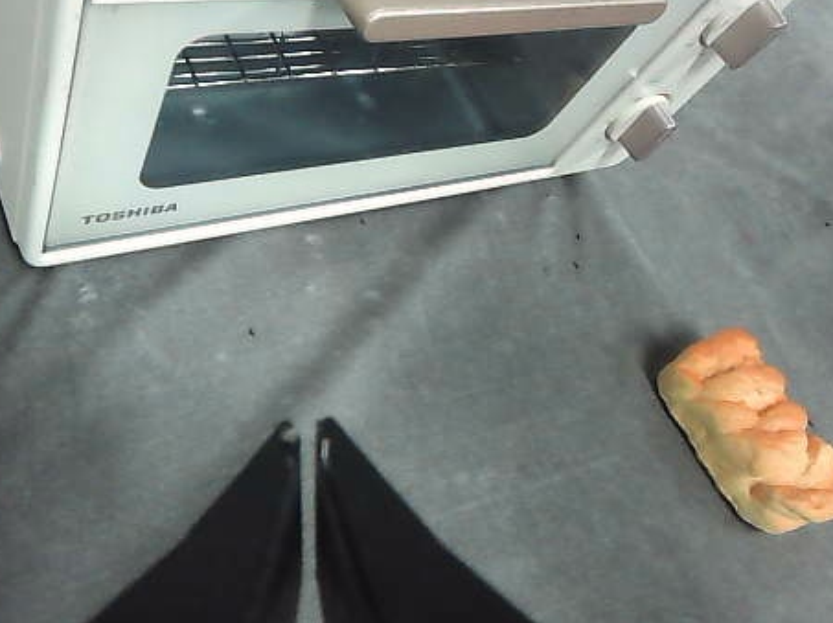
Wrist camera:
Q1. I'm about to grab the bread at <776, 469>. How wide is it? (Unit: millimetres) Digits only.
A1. 55

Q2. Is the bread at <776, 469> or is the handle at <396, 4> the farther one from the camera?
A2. bread

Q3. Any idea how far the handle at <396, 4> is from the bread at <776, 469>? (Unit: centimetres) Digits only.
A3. 30.9

